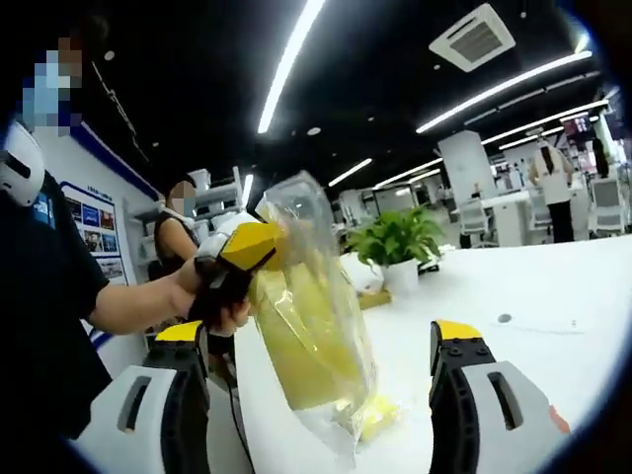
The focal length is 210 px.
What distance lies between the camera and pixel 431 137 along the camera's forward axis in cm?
434.9

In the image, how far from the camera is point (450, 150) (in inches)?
170.22

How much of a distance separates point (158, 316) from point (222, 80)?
249.3 centimetres

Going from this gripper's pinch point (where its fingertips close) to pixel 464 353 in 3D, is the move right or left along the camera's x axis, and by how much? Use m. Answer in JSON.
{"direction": "right", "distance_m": 0.049}

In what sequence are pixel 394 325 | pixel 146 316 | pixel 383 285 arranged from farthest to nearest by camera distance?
pixel 383 285, pixel 394 325, pixel 146 316

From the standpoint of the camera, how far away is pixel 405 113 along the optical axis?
10.433ft

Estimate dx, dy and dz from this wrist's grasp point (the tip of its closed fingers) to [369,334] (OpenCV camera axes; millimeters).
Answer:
(136, 230, 404)

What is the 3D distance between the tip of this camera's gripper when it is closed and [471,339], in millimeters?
85

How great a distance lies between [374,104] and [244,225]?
3595 mm

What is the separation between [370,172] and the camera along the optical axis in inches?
210.33

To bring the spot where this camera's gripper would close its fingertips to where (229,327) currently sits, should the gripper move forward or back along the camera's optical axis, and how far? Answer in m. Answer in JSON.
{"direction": "forward", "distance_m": 0.040}

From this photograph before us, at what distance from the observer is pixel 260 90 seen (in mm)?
2039

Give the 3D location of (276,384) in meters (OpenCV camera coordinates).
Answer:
(-0.099, 0.359, 0.395)

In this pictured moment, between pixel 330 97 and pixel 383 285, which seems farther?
pixel 330 97

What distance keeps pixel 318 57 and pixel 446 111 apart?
255.8 cm

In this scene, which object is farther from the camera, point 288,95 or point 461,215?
point 461,215

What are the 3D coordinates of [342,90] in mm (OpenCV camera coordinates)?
(346, -2036, 2450)

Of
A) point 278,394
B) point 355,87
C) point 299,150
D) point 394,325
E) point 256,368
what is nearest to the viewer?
point 278,394

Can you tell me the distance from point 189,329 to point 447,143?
600.1 cm

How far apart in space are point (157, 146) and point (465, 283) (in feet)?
11.796

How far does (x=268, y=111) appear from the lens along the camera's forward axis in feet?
7.204

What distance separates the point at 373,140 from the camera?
13.498ft

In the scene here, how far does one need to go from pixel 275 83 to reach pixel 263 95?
1.658ft

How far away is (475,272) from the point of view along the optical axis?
638 mm

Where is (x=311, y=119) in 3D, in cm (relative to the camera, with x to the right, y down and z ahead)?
(-10.1, -184.7, 304.1)

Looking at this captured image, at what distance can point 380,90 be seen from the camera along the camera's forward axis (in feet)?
8.270

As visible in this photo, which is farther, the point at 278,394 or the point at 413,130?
the point at 413,130
